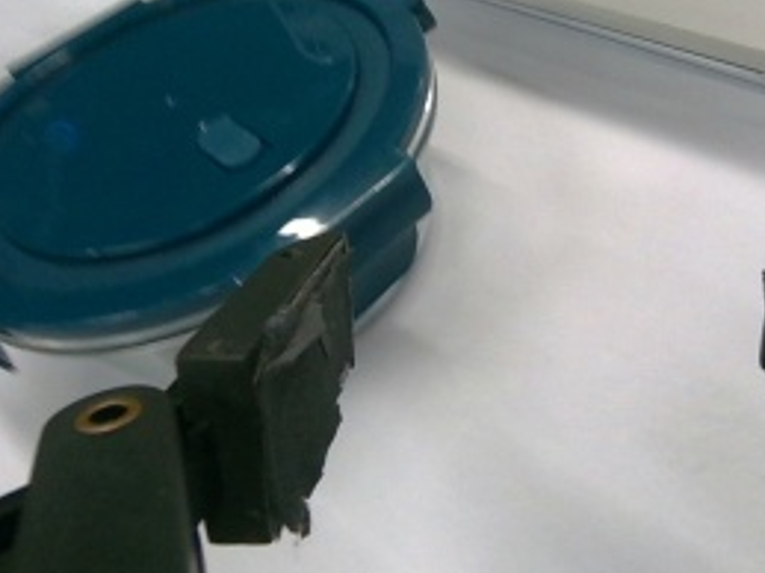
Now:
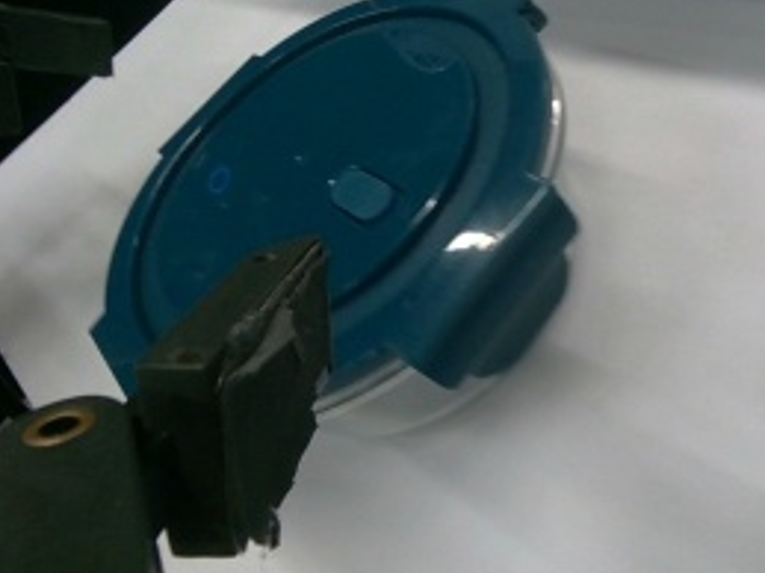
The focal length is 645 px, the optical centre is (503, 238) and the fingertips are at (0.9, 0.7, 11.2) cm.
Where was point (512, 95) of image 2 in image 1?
[391, 80]
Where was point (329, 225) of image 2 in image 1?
[191, 166]
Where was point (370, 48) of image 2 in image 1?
[261, 13]
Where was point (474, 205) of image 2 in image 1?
[338, 168]
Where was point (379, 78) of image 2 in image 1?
[264, 41]
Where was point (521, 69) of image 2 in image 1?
[403, 59]
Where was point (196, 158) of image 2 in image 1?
[52, 76]
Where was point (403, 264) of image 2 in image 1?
[259, 212]
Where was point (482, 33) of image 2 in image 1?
[373, 22]
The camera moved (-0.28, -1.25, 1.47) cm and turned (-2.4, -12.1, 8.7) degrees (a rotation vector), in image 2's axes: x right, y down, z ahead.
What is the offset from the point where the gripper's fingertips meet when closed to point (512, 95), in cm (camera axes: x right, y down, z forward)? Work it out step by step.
In image 1: (391, 80)
Lens distortion: small
Without the rotation = (391, 80) rotated by (2.4, 12.1, -8.7) degrees = (503, 63)
Disparity in y = 63 - 95 = -32 px
Pixels from centre = 63 - 238 = -175 px
Depth = (focal length · move down - pixels from centre · move ahead) / disparity = (645 · (-1.25) - (-175) · 1.47) / (-32) = (-806.25 - (-257.25)) / (-32) = -549 / (-32) = 17.2 cm
Right of the camera = (x - centre x) · depth / focal length = (512 - 503) · 17.2 / 645 = 0.2 cm
Down from the camera = (y - centre y) · depth / focal length = (95 - 238) · 17.2 / 645 = -3.8 cm
From the fingertips = (right, down, depth) - fingertips = (0.2, -3.8, 17.2) - (0.9, 0.7, 11.2) = (-0.7, -4.5, 6.0) cm
Between the fingers? no
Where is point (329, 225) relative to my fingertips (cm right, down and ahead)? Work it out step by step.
In image 1: (191, 166)
Lens distortion: small
Without the rotation = (191, 166) rotated by (2.4, 12.1, -8.7) degrees = (336, 180)
Disparity in y = 180 - 225 = -45 px
Pixels from centre = 180 - 238 = -58 px
Depth = (focal length · move down - pixels from centre · move ahead) / disparity = (645 · (-1.25) - (-58) · 1.47) / (-45) = (-806.25 - (-85.26)) / (-45) = -720.99 / (-45) = 16.0 cm
Right of the camera = (x - centre x) · depth / focal length = (329 - 503) · 16.0 / 645 = -4.3 cm
Down from the camera = (y - centre y) · depth / focal length = (225 - 238) · 16.0 / 645 = -0.3 cm
From the fingertips = (right, down, depth) - fingertips = (-4.3, -0.3, 16.0) - (0.9, 0.7, 11.2) = (-5.2, -1.0, 4.8) cm
Between the fingers? no
